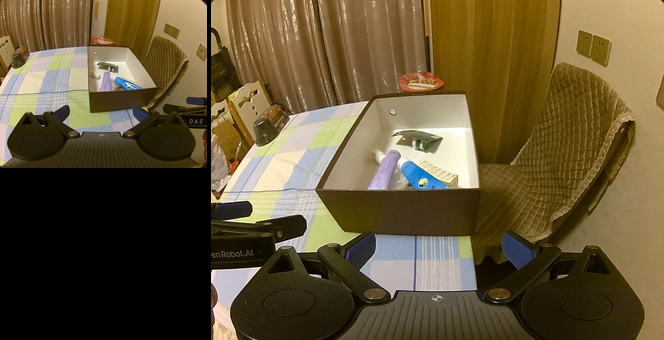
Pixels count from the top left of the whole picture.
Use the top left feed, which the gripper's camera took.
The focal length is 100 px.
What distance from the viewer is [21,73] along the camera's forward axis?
0.445 metres

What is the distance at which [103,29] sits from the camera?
28.29 inches

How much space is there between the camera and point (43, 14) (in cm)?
95.8

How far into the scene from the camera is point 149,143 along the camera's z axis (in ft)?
0.149

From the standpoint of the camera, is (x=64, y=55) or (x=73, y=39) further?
(x=73, y=39)

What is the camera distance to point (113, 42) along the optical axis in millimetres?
593

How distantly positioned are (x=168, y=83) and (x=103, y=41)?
556 millimetres

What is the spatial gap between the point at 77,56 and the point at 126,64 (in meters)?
0.313

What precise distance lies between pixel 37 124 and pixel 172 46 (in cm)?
81.6

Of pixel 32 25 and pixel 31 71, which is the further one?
pixel 32 25

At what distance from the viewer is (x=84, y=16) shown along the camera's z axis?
3.884 ft

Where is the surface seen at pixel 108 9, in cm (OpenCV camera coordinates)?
(5.4, -54.8, 57.1)

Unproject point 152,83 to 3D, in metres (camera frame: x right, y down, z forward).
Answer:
(0.191, 0.002, 0.330)

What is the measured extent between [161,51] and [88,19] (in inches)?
44.78

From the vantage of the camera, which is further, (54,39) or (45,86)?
(54,39)

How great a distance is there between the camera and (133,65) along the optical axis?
18.87 inches

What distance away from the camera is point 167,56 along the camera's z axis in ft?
1.975
